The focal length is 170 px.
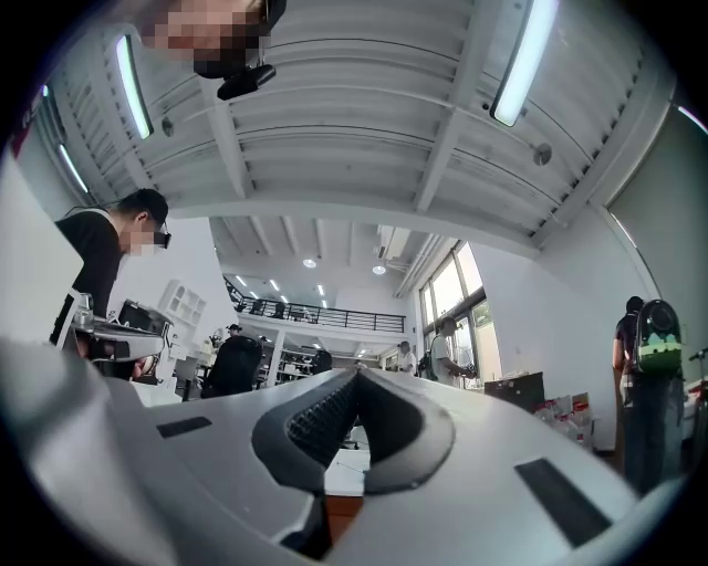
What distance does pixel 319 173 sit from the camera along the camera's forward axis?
5.746ft

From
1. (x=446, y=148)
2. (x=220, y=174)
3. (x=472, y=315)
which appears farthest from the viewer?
(x=472, y=315)

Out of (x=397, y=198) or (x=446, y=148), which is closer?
(x=446, y=148)

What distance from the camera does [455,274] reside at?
5387mm

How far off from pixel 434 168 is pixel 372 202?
2.552 feet

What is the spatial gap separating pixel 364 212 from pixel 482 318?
416.6cm

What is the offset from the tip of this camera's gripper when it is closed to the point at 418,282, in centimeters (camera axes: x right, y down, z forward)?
(297.5, -22.5, 757.0)

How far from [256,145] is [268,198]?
0.657 meters

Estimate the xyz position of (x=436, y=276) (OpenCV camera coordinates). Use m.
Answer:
(3.416, -0.390, 6.738)

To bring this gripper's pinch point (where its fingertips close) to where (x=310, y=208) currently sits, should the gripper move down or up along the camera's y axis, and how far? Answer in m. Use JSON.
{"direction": "up", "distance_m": 0.981}

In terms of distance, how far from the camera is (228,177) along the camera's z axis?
1720 mm

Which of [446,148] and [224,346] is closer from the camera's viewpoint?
[446,148]

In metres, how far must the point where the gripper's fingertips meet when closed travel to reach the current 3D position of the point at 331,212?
2.048

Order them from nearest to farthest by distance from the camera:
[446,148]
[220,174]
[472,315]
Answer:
[446,148] → [220,174] → [472,315]

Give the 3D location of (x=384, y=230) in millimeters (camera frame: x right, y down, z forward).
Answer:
(1086, -2129, 6195)

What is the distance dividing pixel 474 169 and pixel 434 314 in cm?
585.1

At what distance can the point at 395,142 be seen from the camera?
1.390 metres

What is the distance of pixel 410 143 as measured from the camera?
137.6 centimetres

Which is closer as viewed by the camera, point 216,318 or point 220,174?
point 220,174

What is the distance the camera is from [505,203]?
1729mm

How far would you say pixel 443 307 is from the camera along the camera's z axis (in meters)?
5.985

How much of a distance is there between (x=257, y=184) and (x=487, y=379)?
19.379 ft

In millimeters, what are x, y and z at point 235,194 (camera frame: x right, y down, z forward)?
(-1653, -1261, 1837)

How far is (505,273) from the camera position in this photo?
2770mm

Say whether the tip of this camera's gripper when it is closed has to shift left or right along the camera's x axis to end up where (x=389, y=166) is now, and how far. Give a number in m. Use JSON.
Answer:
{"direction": "right", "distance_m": 0.386}

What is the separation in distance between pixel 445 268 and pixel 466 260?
128.7 cm

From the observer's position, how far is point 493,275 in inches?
121.87
